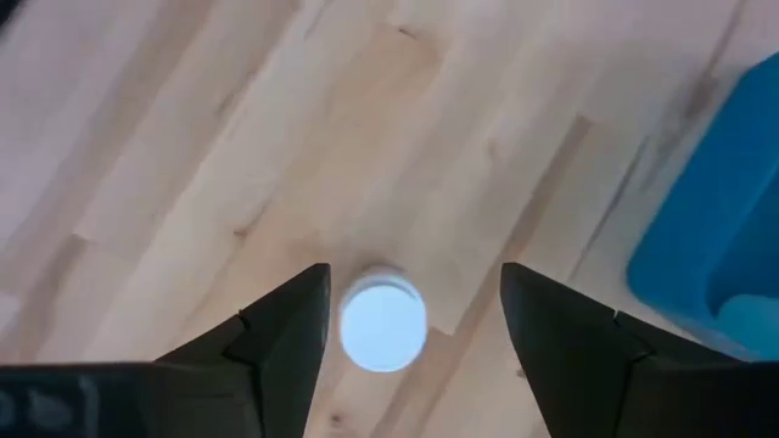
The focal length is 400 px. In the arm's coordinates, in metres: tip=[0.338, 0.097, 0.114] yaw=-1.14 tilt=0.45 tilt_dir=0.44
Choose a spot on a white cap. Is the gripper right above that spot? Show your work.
White cap: at (382, 327)
Going straight down, the gripper lands at: (405, 267)
Offset right in the image ≈ -0.012 m
Offset up in the image ≈ -0.021 m
Image right, in the arm's axes = (cos(yaw), sin(yaw)) = (cos(-1.14), sin(-1.14)) = (0.418, -0.909)
Image up, in the arm's axes = (-sin(yaw), cos(yaw)) = (0.909, 0.418)
Move = offset right × image right + offset up × image up = -0.012 × (0.418, -0.909) + (-0.021) × (0.909, 0.418) = (-0.024, 0.002) m
Target = tip + move = (0.338, 0.097) + (-0.024, 0.002) = (0.314, 0.099) m
Length of the move = √((-0.024)² + 0.002²) = 0.024 m
Lined up (within 0.02 m)? 0.024 ≥ 0.02, so no
